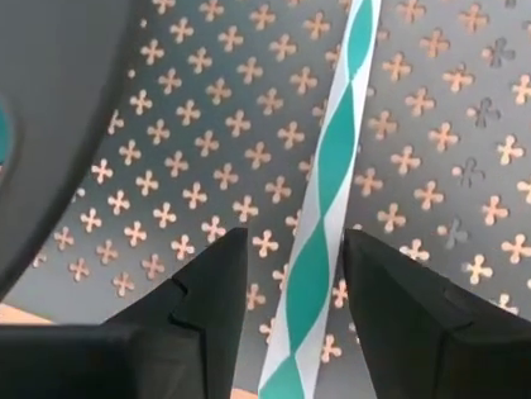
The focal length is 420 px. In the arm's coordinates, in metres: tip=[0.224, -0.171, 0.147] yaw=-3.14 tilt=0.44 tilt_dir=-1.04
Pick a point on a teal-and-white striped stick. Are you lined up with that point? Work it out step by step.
Teal-and-white striped stick: at (334, 155)
Where the gripper would land: (310, 239)
Gap right in the picture ≈ 0.007 m
Gap up in the picture ≈ 0.024 m
Picture right, in the arm's axes = (cos(yaw), sin(yaw)) = (cos(-3.14), sin(-3.14)) = (-1.000, -0.002)
Picture up, in the arm's axes = (-sin(yaw), cos(yaw)) = (0.002, -1.000)
Move = gap right · picture right + gap up · picture up = 0.007 · (-1.000, -0.002) + 0.024 · (0.002, -1.000) = (-0.007, -0.024) m
New position = tip + move = (0.224, -0.171) + (-0.007, -0.024) = (0.217, -0.195) m
Distance to move = √((-0.007)² + (-0.024)²) = 0.025 m
Lined up (within 0.02 m)? 0.025 ≥ 0.02, so no
